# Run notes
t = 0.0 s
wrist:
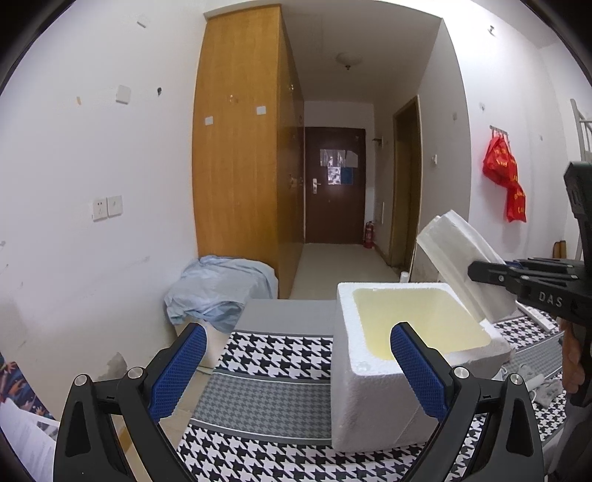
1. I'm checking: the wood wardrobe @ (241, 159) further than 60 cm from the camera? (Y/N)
Y
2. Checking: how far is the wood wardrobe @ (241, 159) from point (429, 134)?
161.2 cm
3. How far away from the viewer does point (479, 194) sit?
110.8 cm
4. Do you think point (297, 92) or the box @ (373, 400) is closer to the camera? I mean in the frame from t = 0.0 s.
the box @ (373, 400)
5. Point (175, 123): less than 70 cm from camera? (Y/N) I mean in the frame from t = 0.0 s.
N
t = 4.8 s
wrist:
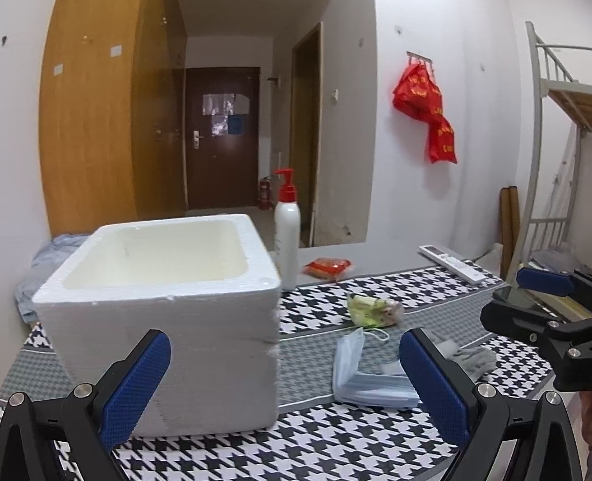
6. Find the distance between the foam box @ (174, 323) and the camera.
15.4 cm
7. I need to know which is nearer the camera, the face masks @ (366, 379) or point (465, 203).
the face masks @ (366, 379)
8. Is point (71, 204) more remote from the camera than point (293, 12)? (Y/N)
N
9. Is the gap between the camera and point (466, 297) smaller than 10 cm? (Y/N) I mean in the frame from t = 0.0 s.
N
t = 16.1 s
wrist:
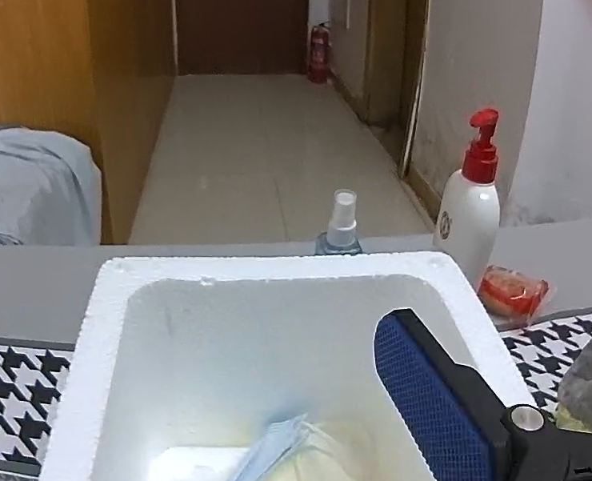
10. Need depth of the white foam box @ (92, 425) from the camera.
15.1 cm
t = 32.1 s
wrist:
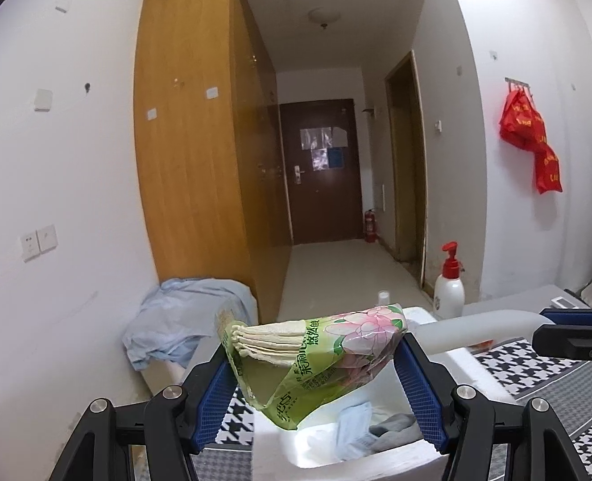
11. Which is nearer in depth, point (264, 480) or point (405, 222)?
point (264, 480)
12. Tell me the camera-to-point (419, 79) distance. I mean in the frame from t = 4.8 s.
124.1 cm
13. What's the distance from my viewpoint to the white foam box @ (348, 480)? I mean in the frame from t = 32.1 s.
10.1 cm
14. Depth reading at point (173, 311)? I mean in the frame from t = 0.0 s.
105.7 cm
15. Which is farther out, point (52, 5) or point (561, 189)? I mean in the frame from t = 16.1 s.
point (561, 189)
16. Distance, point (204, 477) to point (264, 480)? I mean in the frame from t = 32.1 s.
21.8 cm
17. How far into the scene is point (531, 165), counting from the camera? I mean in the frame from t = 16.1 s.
143.9 cm
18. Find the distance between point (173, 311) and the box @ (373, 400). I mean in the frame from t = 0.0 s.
116.5 cm
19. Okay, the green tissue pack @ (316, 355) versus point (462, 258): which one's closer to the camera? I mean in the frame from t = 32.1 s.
the green tissue pack @ (316, 355)
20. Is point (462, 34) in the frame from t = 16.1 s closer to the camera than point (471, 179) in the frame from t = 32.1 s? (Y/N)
N
